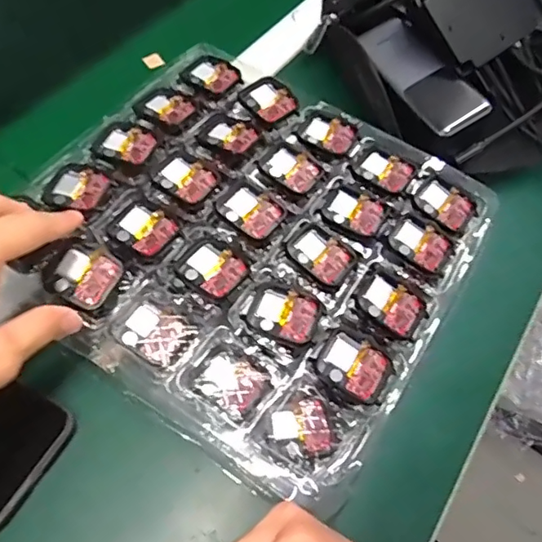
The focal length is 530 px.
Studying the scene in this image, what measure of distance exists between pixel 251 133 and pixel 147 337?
176mm

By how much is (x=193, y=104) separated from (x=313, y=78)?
0.149 meters

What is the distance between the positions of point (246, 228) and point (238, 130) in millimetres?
93

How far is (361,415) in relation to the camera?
319mm

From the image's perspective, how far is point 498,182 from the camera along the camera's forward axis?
47.7cm

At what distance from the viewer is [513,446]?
104.9cm

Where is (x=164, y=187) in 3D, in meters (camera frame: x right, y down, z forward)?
(-0.074, -0.058, 0.372)

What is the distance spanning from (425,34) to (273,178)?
198mm

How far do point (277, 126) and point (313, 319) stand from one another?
171mm

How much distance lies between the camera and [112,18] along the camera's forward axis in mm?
1335

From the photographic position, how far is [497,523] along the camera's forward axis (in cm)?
101.6

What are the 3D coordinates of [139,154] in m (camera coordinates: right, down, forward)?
(-0.095, -0.084, 0.388)

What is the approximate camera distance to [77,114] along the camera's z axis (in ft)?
1.827

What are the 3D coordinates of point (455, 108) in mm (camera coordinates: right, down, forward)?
(161, -142, 466)

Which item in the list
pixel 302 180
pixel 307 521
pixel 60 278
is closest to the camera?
pixel 307 521

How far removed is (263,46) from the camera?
1.905 ft

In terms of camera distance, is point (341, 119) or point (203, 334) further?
point (341, 119)

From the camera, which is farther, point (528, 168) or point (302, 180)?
point (528, 168)

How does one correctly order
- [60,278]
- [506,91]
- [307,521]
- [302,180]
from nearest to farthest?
[307,521] < [60,278] < [302,180] < [506,91]

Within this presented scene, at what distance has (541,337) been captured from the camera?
108.5 cm

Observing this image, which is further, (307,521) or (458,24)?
(458,24)

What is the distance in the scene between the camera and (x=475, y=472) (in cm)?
104.2

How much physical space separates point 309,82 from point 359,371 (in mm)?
311
